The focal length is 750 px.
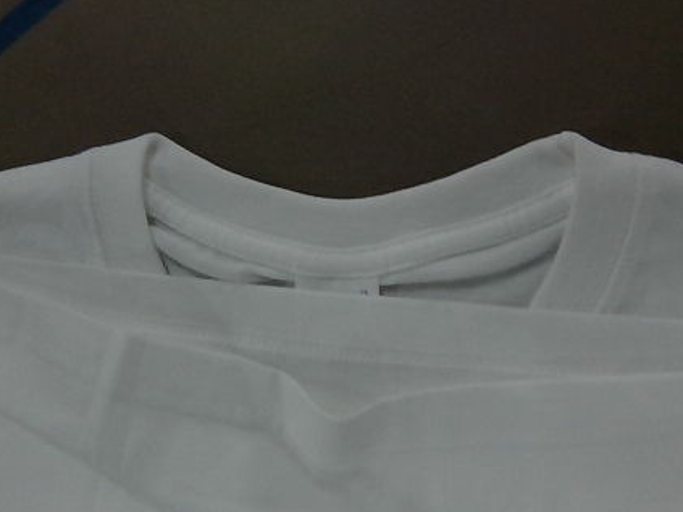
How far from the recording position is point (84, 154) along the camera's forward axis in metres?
0.252

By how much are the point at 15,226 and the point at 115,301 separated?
4.4 cm

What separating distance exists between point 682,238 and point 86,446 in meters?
0.204

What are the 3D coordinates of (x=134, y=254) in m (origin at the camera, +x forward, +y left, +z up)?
(0.255, 0.070, 0.001)

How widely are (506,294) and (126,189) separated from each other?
13.0 cm

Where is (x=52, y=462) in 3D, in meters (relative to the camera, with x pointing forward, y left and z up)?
(0.257, 0.098, -0.070)

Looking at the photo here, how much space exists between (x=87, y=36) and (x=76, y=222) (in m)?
0.072

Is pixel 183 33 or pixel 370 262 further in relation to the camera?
pixel 183 33

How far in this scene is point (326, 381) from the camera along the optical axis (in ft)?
0.809

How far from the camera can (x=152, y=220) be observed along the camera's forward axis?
0.841 ft

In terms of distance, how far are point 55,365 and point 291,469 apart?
87 mm

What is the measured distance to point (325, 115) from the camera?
26.6cm

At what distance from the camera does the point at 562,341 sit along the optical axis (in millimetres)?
238

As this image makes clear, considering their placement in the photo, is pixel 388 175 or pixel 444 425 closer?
pixel 444 425

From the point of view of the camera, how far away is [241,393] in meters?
0.250

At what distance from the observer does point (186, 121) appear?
0.271 meters

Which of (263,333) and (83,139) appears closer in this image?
(263,333)

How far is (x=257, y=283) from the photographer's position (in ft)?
0.837

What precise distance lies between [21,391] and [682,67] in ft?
0.826

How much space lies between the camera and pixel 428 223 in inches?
9.66

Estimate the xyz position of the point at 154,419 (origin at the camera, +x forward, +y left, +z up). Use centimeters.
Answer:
(25.2, 6.2, -5.4)
